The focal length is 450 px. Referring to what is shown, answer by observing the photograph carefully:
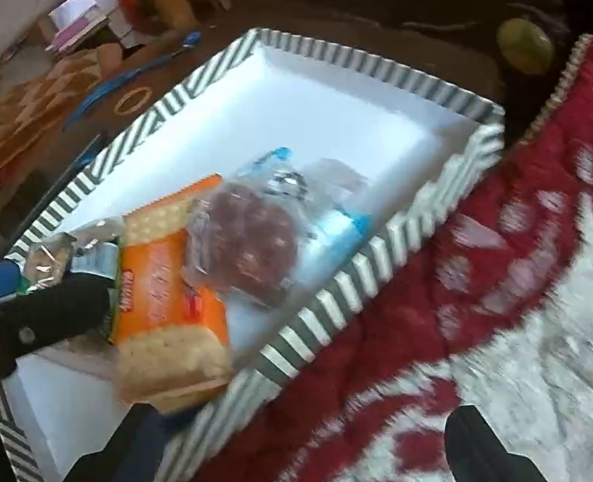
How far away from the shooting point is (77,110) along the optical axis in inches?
18.14

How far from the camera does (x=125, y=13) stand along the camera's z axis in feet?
4.809

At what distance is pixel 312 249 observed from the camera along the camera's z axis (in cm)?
22.0

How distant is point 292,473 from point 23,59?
8.953ft

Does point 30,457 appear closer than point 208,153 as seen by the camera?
Yes

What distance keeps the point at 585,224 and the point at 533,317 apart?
0.072 metres

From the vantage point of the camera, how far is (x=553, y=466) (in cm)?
15.7

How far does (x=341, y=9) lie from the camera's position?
681 millimetres

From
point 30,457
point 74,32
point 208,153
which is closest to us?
point 30,457

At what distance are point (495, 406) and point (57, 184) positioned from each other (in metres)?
0.395

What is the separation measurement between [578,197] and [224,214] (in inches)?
7.93

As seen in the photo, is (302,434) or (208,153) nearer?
(302,434)

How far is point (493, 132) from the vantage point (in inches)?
8.42

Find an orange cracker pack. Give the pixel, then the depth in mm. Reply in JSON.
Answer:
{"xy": [165, 312], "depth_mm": 202}

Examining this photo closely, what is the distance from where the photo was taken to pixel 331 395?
22.3 cm

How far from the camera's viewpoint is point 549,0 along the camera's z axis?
387mm

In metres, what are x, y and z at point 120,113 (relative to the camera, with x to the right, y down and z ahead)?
(-0.177, -0.133, 0.419)

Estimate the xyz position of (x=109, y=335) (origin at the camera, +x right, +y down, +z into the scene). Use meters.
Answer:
(-0.096, 0.046, 0.210)
